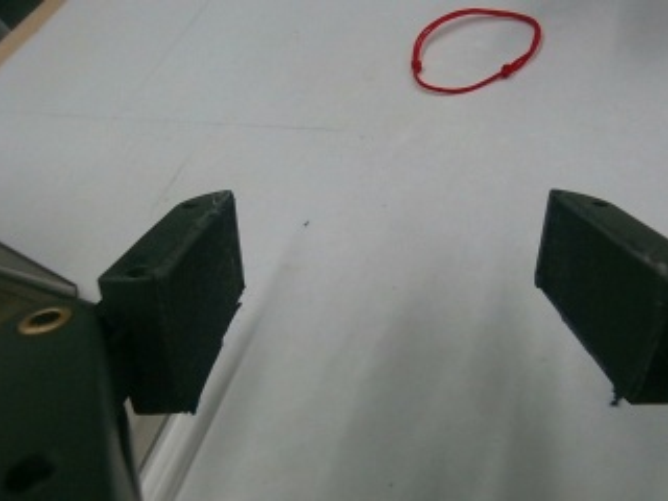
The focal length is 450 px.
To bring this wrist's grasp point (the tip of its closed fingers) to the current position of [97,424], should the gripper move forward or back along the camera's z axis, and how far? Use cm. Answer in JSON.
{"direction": "back", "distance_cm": 5.2}

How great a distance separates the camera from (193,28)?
10.83 inches

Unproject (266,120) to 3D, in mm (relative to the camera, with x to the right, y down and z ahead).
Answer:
(-30, -58, 205)

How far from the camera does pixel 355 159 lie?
174 millimetres

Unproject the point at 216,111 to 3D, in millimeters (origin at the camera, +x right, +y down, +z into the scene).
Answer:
(-56, -66, 221)

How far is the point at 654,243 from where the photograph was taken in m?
0.07

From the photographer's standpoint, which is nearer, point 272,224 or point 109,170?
point 272,224

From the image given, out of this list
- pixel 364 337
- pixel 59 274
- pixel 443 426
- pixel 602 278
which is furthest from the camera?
pixel 59 274

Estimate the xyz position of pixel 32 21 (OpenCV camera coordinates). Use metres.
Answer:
(-0.244, -0.185, 0.385)

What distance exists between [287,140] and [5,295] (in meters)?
0.11

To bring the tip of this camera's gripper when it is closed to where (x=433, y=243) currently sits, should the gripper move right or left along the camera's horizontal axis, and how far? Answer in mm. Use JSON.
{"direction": "right", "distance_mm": 19}

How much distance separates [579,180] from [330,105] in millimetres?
106

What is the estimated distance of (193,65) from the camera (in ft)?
0.82

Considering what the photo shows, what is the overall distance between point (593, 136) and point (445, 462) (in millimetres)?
113

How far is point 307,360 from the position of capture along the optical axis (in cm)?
13.6

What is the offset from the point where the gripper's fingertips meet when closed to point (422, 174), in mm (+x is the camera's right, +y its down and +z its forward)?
(19, -23, 52)

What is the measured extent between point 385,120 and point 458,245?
0.221ft

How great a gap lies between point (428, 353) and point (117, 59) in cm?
26.5

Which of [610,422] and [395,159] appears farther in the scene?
[395,159]

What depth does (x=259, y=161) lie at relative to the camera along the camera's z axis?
19.1cm

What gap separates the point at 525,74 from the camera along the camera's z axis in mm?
169

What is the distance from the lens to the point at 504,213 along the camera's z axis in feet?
0.46

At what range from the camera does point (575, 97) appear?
0.15 m

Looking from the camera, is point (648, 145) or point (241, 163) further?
point (241, 163)

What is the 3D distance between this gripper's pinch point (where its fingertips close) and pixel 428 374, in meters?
0.04

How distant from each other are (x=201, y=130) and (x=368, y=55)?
0.278 ft

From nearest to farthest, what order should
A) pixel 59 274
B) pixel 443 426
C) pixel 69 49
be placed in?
pixel 443 426 → pixel 59 274 → pixel 69 49
